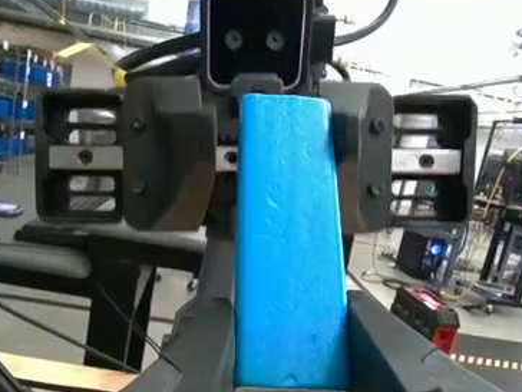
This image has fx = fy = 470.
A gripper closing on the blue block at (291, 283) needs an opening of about 2.3 cm.
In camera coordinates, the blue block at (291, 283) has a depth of 10.1 cm.
